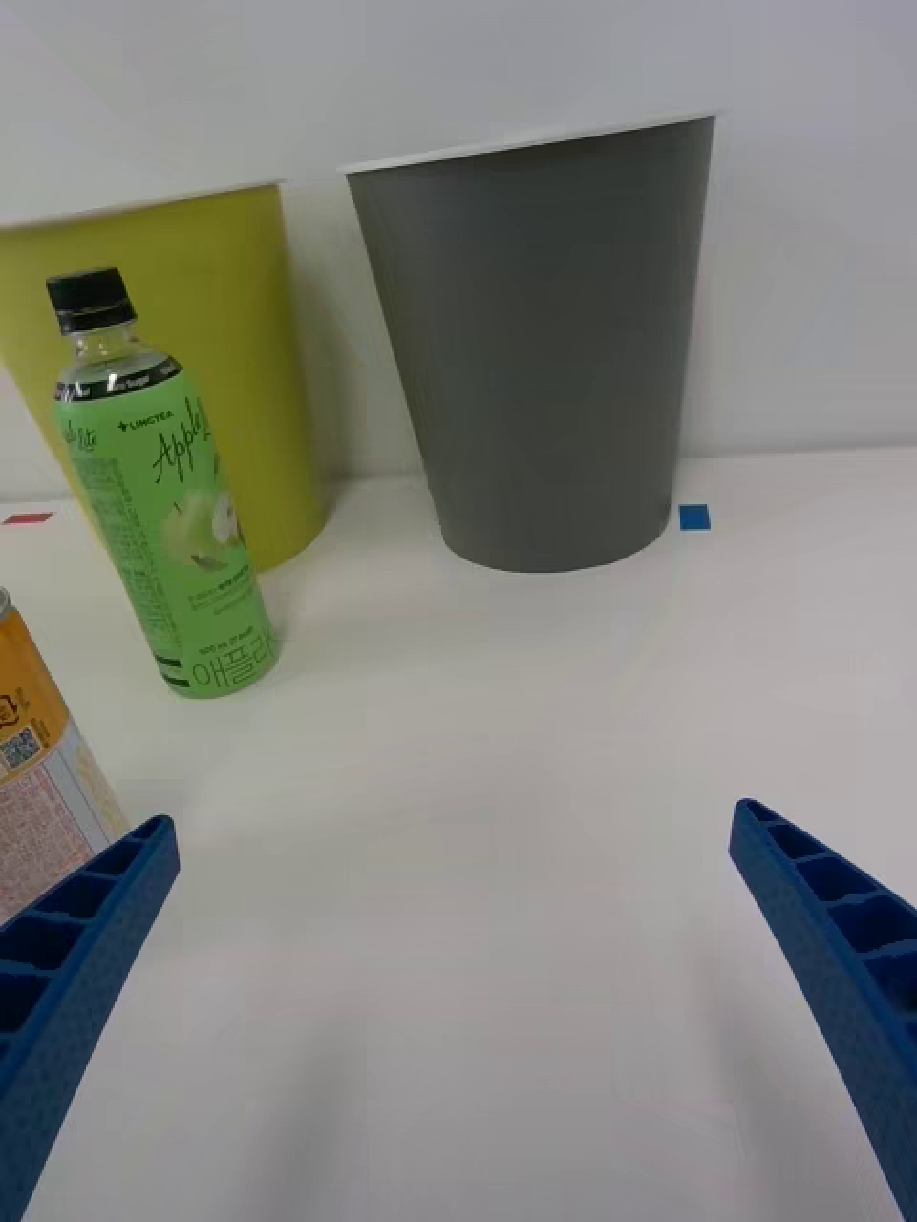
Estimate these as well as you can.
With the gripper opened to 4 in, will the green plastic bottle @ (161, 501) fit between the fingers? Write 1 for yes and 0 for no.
1

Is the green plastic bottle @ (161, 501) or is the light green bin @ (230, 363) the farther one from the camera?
The light green bin is the more distant one.

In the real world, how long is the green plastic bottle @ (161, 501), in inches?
Looks like 8.1 in.

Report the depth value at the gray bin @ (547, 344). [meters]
0.380 m from the camera.

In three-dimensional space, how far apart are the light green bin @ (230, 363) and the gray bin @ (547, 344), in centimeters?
About 18.6 cm apart.

